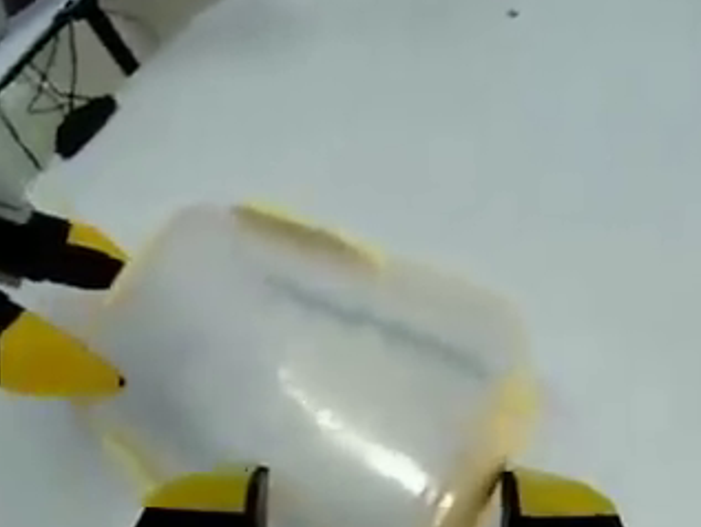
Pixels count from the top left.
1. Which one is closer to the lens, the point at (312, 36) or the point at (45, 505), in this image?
the point at (45, 505)
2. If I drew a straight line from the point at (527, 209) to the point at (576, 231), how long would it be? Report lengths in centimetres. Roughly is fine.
approx. 3 centimeters
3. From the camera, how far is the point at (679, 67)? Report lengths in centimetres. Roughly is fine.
approx. 25 centimeters
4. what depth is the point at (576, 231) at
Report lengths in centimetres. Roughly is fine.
approx. 22 centimeters
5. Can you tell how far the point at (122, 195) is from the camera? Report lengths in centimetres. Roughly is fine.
approx. 38 centimeters
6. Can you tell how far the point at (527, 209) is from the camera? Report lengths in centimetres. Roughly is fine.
approx. 23 centimeters
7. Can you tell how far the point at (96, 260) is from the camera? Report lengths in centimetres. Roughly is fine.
approx. 20 centimeters
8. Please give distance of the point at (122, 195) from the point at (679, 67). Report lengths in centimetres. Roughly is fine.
approx. 47 centimeters
